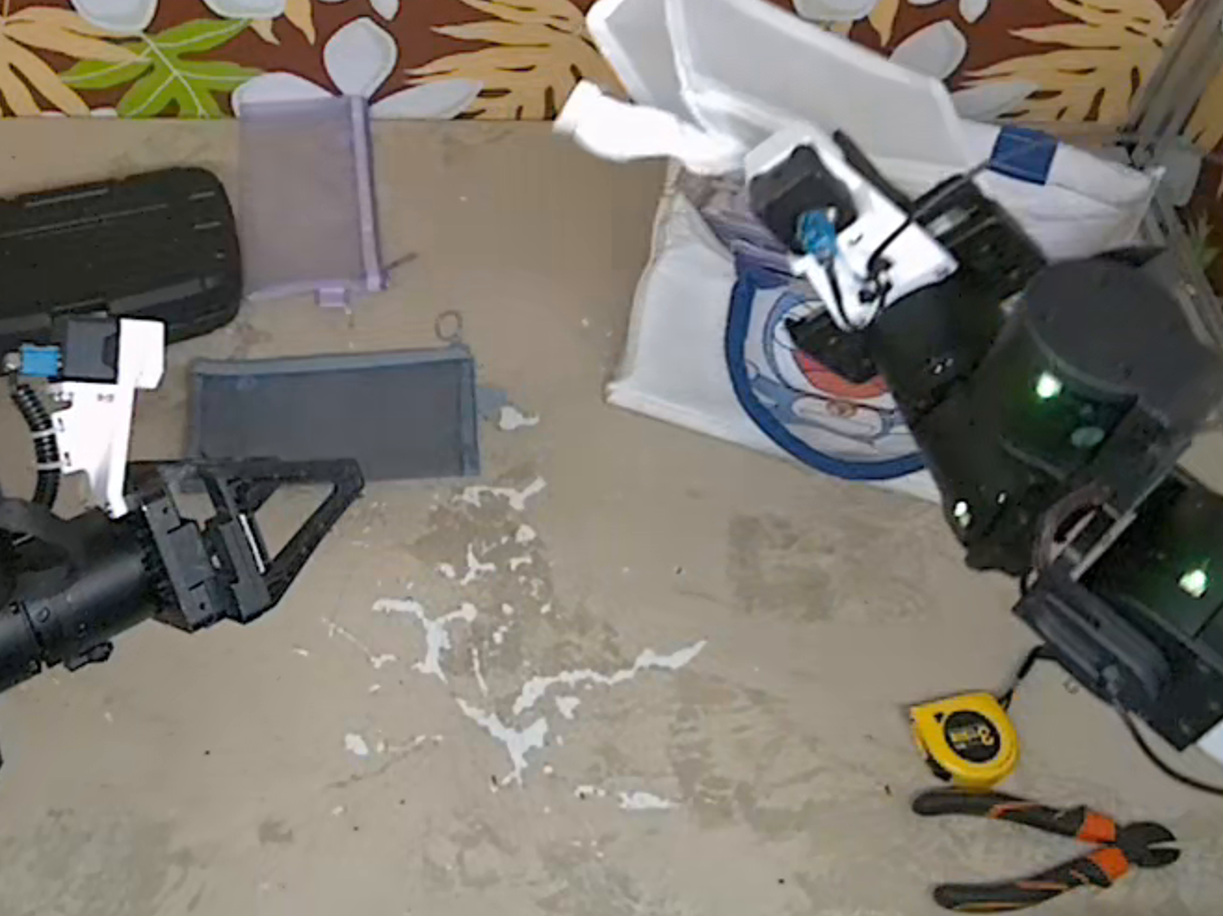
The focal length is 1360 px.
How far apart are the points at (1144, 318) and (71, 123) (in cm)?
99.2
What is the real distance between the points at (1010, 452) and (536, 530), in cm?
52.1
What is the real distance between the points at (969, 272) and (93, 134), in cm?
87.3
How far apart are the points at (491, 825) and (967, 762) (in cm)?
30.1
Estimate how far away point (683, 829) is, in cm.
85.7
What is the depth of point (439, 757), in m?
0.883
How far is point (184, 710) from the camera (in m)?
0.901
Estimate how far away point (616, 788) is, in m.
0.872
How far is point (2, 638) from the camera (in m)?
0.575
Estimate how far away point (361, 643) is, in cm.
93.1
